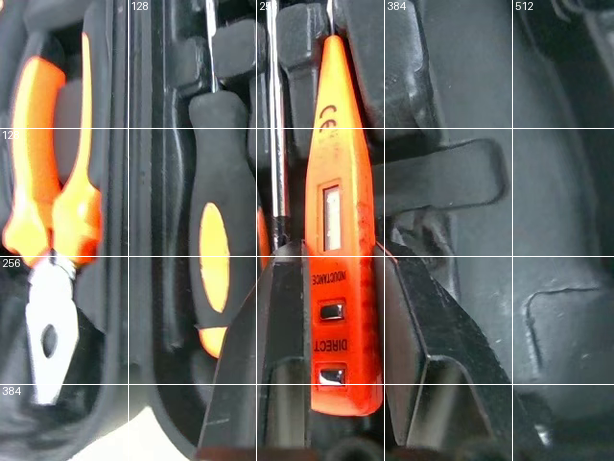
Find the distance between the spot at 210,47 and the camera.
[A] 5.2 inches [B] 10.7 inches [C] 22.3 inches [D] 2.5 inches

A

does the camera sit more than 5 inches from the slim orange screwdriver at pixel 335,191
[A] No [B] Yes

A

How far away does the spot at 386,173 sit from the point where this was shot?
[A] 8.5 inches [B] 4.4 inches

B

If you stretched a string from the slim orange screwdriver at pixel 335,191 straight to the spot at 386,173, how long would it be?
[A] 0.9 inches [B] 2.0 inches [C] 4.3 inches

A

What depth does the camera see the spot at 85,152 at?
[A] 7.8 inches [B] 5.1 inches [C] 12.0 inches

B

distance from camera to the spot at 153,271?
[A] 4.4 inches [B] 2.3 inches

A

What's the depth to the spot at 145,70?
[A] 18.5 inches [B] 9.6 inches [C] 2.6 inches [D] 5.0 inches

D

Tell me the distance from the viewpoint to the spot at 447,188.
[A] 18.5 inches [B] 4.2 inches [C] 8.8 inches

B

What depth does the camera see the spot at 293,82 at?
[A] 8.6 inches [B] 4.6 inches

B

